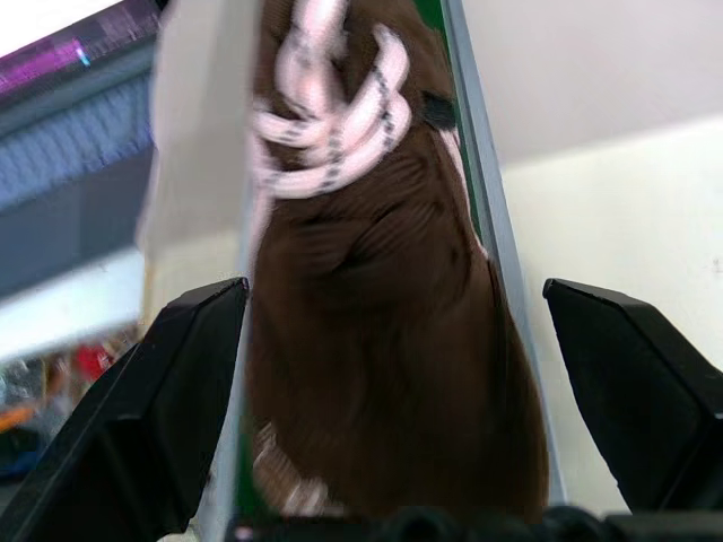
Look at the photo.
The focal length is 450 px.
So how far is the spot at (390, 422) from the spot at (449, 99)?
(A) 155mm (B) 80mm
(B)
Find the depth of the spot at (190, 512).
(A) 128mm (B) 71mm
(B)
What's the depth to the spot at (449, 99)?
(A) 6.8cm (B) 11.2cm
(B)
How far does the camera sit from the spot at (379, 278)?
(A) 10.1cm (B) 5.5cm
(A)
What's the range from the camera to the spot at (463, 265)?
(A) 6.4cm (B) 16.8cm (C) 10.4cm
(C)
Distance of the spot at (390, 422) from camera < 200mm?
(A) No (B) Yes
(B)
